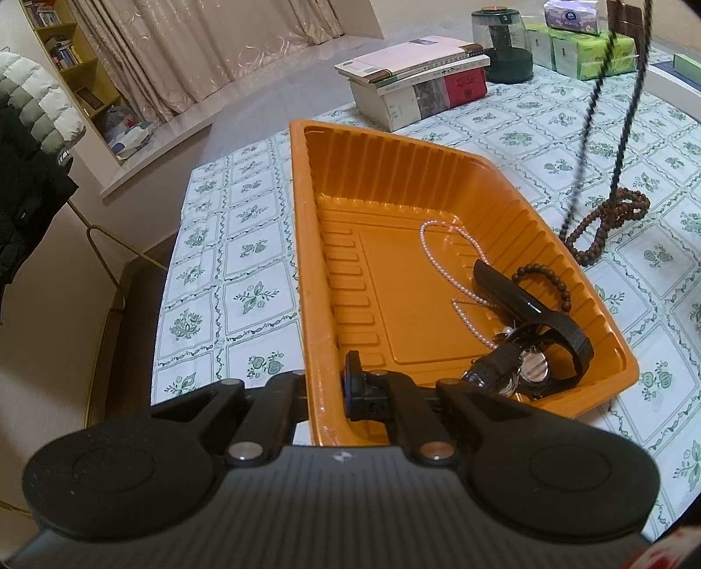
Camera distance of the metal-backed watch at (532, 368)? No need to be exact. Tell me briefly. Depth: 175 millimetres.
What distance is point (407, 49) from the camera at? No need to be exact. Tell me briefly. I'd say 483 millimetres.
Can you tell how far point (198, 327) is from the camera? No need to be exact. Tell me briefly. 340 millimetres from the camera.
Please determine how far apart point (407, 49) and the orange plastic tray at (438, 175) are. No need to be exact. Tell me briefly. approx 374 millimetres
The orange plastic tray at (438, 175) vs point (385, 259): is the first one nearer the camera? no
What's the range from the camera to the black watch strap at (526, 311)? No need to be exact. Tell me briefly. 200 millimetres, roughly.
